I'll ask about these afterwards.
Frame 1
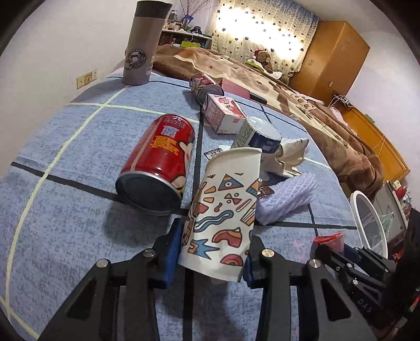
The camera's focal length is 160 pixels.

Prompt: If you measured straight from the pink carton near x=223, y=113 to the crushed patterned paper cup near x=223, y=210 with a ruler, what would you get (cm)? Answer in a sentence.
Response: The pink carton near x=223, y=113 and the crushed patterned paper cup near x=223, y=210 are 16.8cm apart.

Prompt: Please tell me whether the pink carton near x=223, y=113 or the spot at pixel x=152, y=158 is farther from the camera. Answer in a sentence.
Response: When the pink carton near x=223, y=113 and the spot at pixel x=152, y=158 are compared by camera distance, the farther is the pink carton near x=223, y=113.

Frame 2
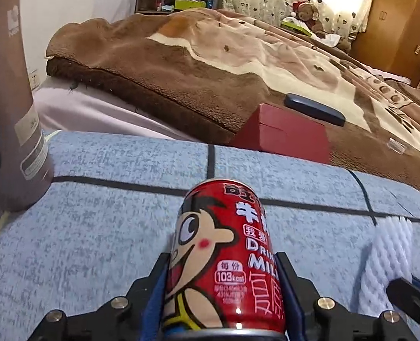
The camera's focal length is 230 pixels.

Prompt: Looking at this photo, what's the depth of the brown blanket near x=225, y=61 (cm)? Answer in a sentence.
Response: From the viewpoint of this photo, the brown blanket near x=225, y=61 is 52.1cm away.

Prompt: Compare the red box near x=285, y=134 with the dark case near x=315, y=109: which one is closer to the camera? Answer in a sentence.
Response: Out of the red box near x=285, y=134 and the dark case near x=315, y=109, closest to the camera is the red box.

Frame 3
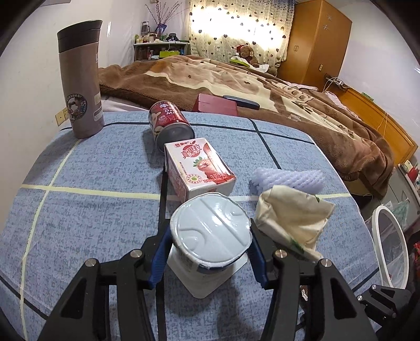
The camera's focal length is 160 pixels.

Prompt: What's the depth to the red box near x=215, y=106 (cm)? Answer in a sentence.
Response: Looking through the camera, the red box near x=215, y=106 is about 33.8cm away.

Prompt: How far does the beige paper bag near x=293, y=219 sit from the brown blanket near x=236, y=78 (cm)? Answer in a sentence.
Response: The distance from the brown blanket near x=236, y=78 to the beige paper bag near x=293, y=219 is 86.4cm.

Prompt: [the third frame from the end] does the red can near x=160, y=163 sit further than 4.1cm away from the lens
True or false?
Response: True.

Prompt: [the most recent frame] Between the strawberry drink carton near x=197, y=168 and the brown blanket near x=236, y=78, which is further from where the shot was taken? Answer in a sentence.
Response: Between the brown blanket near x=236, y=78 and the strawberry drink carton near x=197, y=168, the one lying at greater depth is the brown blanket.

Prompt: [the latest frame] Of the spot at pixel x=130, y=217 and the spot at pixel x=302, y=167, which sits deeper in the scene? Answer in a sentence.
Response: Of the pair the spot at pixel x=130, y=217 and the spot at pixel x=302, y=167, the one farther out is the spot at pixel x=302, y=167.

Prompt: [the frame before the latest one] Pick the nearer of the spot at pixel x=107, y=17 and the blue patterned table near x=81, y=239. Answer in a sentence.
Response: Of the spot at pixel x=107, y=17 and the blue patterned table near x=81, y=239, the one in front from the camera's view is the blue patterned table near x=81, y=239.

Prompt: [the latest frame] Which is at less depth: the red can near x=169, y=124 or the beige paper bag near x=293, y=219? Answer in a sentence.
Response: Of the red can near x=169, y=124 and the beige paper bag near x=293, y=219, the shallower in depth is the beige paper bag.

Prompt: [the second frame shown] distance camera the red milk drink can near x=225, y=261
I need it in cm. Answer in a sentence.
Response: The distance between the lens and the red milk drink can near x=225, y=261 is 8.1cm.

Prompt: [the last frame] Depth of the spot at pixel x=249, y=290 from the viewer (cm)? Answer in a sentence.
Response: Looking through the camera, the spot at pixel x=249, y=290 is about 11.1cm away.

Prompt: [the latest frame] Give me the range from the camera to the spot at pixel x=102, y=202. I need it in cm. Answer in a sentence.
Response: Looking through the camera, the spot at pixel x=102, y=202 is about 14.3cm away.

